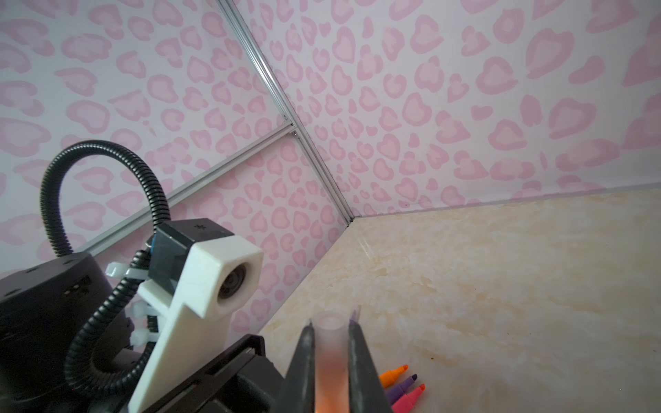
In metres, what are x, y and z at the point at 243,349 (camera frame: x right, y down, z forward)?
(-0.060, 0.093, 0.163)

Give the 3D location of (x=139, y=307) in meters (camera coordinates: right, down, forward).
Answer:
(-0.106, 0.052, 0.129)

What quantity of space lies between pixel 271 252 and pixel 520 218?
64.3 cm

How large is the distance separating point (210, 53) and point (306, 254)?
66.5cm

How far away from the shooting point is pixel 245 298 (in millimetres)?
126

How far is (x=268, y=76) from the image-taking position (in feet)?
2.52

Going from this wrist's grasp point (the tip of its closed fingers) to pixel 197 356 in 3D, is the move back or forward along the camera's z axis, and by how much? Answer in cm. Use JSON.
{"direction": "forward", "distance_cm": 3.4}

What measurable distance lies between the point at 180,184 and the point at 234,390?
620 mm

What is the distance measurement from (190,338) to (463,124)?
0.58 meters

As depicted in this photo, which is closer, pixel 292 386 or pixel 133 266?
pixel 292 386

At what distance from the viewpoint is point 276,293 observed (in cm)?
74.7

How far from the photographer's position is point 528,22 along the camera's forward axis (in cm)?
36.5

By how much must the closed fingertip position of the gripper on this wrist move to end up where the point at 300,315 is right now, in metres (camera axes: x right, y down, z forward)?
(-0.069, 0.201, 0.482)

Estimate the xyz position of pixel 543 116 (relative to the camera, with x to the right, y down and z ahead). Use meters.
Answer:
(0.384, -0.152, 0.412)

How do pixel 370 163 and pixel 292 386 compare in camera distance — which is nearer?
pixel 292 386

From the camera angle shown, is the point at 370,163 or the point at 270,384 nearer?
the point at 270,384

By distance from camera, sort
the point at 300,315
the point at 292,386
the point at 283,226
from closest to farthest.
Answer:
the point at 292,386 → the point at 300,315 → the point at 283,226

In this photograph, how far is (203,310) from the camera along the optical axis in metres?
0.10

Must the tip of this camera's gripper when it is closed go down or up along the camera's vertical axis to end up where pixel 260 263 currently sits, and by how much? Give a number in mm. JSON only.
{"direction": "up", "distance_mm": 22}

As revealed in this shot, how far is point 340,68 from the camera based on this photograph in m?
0.61

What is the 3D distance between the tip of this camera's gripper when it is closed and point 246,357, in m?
0.08

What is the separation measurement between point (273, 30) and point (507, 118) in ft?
2.15

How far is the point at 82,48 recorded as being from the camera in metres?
0.53

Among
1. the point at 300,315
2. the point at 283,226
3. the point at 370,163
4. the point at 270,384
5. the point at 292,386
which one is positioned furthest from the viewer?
the point at 283,226

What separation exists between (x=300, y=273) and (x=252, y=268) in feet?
2.31

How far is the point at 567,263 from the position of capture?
0.33 m

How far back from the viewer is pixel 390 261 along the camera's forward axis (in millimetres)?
552
